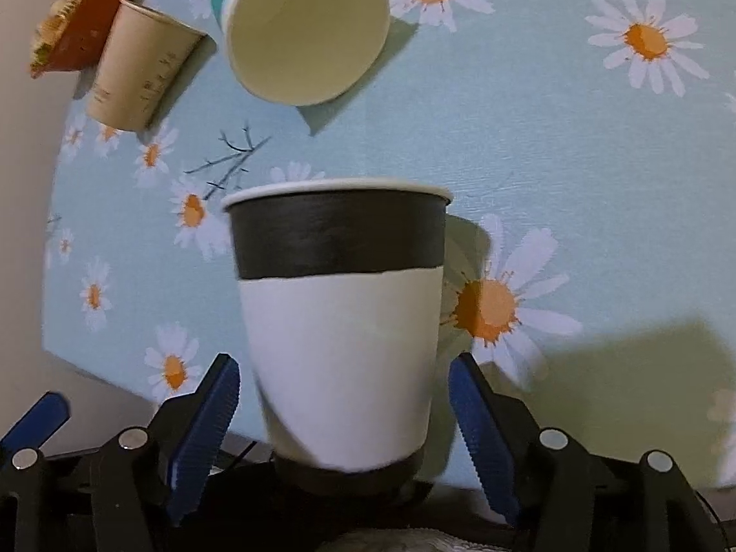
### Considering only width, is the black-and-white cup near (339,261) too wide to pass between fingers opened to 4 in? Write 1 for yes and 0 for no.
0

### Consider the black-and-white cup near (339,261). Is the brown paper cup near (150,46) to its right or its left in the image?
left

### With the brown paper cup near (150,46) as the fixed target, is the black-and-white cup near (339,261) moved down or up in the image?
up

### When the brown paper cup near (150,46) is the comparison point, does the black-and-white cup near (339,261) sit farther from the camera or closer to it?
closer

